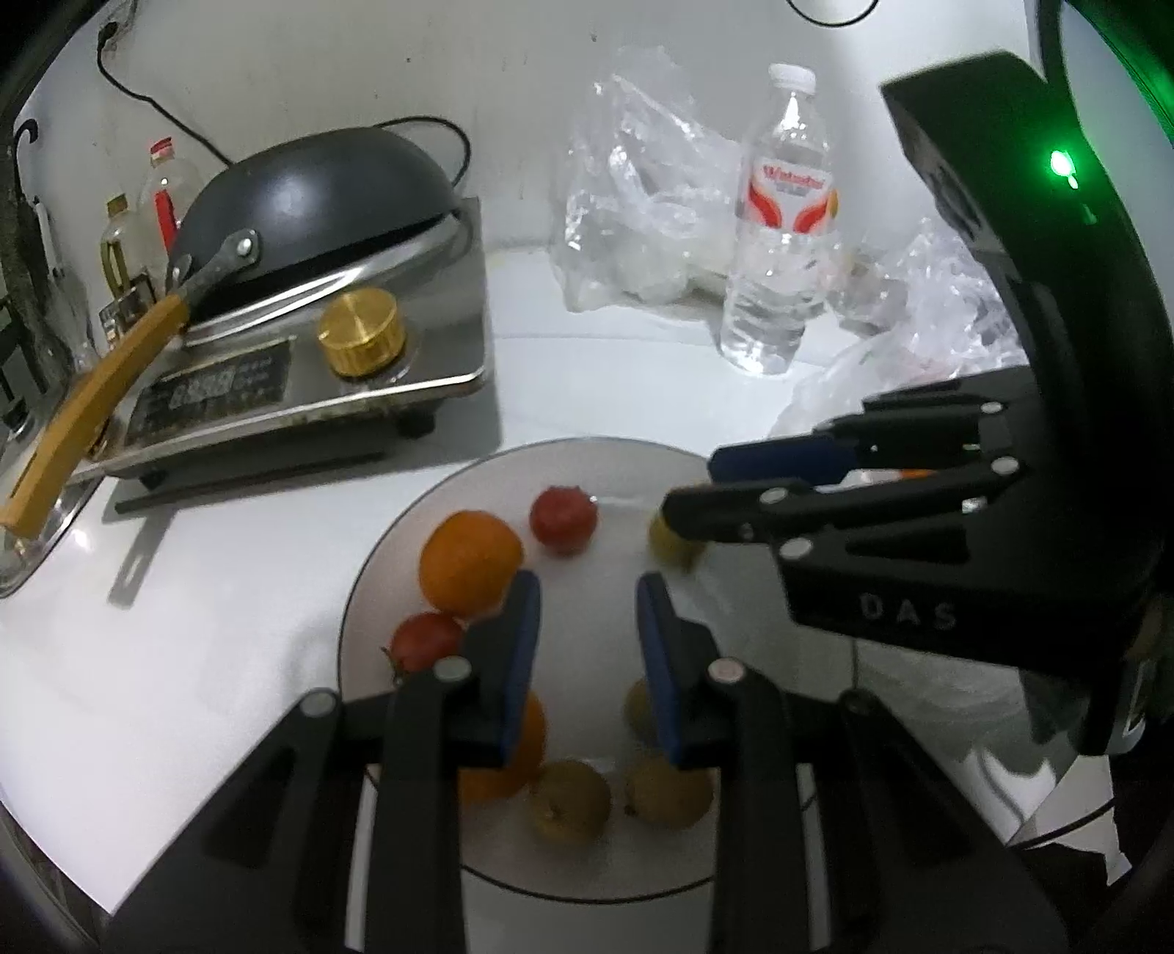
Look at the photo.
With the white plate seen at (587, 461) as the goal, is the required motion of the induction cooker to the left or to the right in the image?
Right.
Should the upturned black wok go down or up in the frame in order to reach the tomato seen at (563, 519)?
Down.
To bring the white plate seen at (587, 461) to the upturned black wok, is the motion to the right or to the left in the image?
Left.
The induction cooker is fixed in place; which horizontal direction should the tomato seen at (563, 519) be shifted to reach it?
Left.
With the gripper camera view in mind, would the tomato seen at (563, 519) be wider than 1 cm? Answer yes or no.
Yes.
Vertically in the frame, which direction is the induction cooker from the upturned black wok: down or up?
Down.
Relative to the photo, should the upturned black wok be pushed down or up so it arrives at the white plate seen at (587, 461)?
Down.
